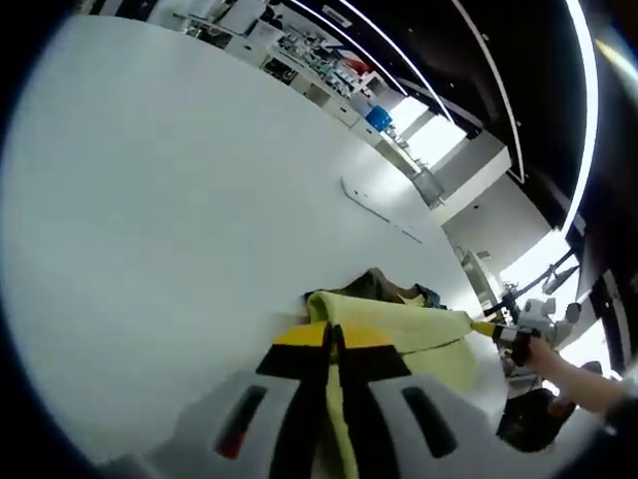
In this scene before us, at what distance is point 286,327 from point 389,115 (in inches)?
107.35

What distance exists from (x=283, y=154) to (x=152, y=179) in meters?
0.206

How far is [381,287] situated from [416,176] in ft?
10.062

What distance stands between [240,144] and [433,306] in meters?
0.368

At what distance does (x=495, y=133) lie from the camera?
121.06 inches

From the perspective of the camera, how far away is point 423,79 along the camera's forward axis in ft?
12.599

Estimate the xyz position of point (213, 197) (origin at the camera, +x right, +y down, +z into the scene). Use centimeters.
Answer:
(-9.1, -3.5, 16.9)

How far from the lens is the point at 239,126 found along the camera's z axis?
266 millimetres

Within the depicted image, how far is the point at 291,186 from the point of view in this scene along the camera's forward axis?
10.28 inches

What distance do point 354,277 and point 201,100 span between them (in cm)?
32.8

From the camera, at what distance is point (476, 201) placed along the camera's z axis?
419.0 centimetres

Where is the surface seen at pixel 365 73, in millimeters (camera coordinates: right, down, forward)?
(1345, -5053, 5073)

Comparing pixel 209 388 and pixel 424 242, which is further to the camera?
pixel 424 242

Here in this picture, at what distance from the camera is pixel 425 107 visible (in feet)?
16.853

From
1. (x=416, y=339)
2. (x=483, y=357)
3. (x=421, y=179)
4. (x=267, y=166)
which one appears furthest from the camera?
(x=421, y=179)

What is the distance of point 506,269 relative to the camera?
3.314 meters

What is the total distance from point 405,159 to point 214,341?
325.4cm

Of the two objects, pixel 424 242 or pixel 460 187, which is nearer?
pixel 424 242

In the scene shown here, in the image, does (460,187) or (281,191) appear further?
(460,187)

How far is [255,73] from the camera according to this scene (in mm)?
515

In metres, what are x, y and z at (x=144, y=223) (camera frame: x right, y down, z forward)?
(-0.119, -0.010, 0.112)

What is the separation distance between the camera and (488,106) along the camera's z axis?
2.582 meters

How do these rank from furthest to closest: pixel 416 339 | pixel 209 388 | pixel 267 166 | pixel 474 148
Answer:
pixel 474 148
pixel 267 166
pixel 416 339
pixel 209 388
